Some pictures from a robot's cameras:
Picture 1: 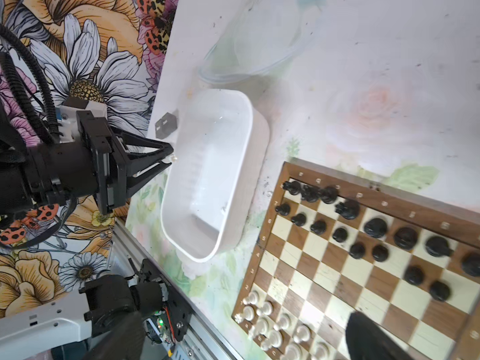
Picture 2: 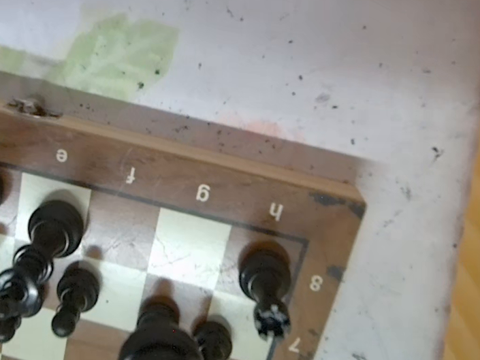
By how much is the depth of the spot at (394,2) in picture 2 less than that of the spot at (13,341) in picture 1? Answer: 12.7 cm
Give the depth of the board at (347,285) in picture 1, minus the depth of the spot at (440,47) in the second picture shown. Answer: 7.9 cm
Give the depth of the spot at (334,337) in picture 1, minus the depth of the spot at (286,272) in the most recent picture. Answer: 7.6 cm
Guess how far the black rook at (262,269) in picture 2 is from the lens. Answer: 16.4 cm
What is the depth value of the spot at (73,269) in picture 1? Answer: 64.1 cm
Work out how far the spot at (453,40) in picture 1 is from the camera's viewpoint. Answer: 23.2 cm
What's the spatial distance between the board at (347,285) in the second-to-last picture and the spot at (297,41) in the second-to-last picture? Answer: 32.9 cm
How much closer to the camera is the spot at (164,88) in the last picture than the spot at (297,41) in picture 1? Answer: 19.4 cm
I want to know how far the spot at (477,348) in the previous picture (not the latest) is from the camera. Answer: 17.3 cm
